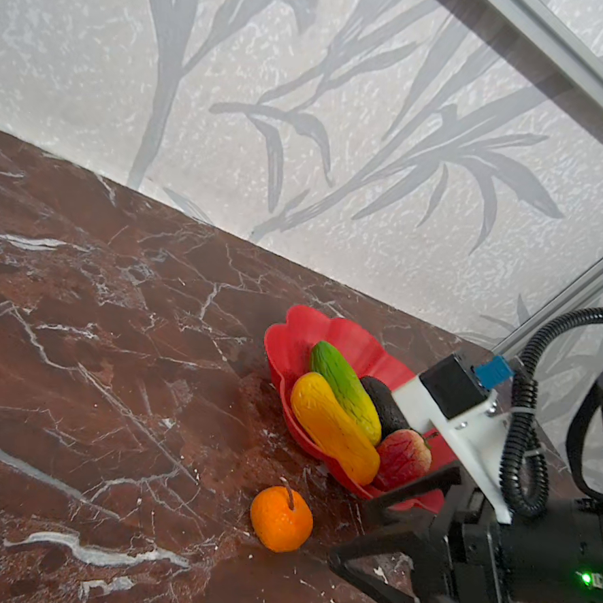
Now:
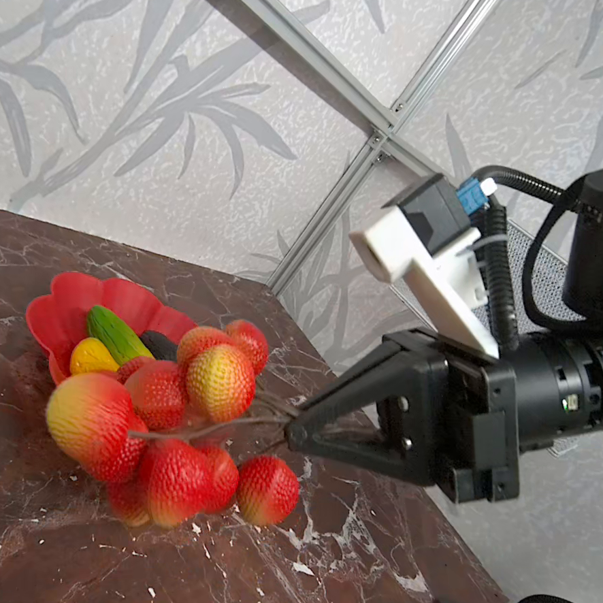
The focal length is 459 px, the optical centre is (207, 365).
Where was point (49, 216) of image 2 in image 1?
[282, 250]
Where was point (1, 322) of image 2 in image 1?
[235, 341]
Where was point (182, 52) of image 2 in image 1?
[453, 101]
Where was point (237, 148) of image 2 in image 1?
[492, 200]
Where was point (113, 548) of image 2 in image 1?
[313, 588]
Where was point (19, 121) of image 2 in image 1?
[278, 162]
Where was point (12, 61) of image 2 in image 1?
[286, 110]
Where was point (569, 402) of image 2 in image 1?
moved
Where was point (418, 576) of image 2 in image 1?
out of view
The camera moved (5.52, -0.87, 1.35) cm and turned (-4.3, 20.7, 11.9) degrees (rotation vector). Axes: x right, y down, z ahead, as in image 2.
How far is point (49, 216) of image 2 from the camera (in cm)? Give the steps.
Match in image 1: (282, 250)
Lens distortion: small, but non-square pixels can throw off triangulation
Estimated depth: about 72.1 cm
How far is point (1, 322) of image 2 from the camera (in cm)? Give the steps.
Match in image 1: (235, 341)
Lens distortion: small
With the camera's turn undone = (235, 341) rotated by (4.3, -20.7, -11.9) degrees = (56, 317)
Disparity in x = 56 - 1 = 55 px
Pixels from centre = 56 - 207 = -151 px
Depth = (focal length * move right - pixels from centre * move ahead) / disparity = (459 * 5.52 - (-151) * 1.35) / 55 = (2533.68 - (-203.85)) / 55 = 2737.53 / 55 = 49.8 cm
